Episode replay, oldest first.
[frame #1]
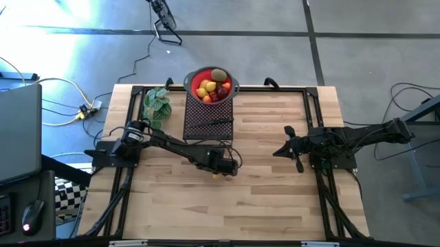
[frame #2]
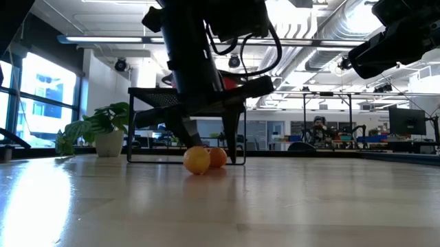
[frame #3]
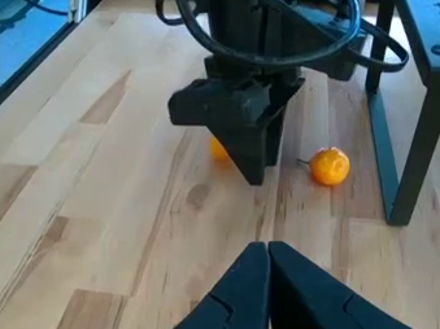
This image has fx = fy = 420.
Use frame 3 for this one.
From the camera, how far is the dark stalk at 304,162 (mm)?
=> approximately 379 millimetres
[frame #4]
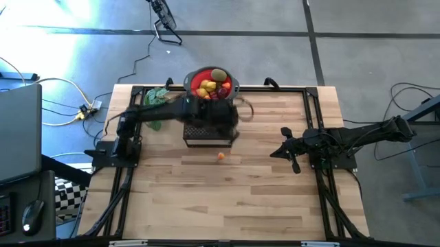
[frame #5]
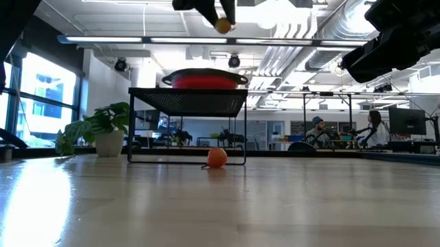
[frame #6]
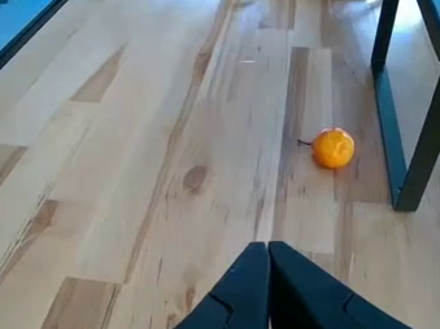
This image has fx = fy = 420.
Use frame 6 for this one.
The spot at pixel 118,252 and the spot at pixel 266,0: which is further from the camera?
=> the spot at pixel 266,0
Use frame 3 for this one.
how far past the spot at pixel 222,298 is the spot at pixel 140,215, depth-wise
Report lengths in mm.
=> approximately 269 millimetres
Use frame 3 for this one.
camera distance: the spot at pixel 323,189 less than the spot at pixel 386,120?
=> yep
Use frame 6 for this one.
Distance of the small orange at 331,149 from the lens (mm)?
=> approximately 326 millimetres
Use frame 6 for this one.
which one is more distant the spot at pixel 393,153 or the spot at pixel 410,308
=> the spot at pixel 393,153
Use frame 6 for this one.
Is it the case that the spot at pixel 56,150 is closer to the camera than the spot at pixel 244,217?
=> nope
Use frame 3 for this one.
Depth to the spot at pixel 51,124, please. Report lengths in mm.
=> approximately 442 millimetres
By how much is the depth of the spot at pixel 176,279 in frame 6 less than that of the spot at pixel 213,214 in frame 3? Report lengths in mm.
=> 66 millimetres
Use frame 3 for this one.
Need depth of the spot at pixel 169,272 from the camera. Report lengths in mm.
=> approximately 297 millimetres
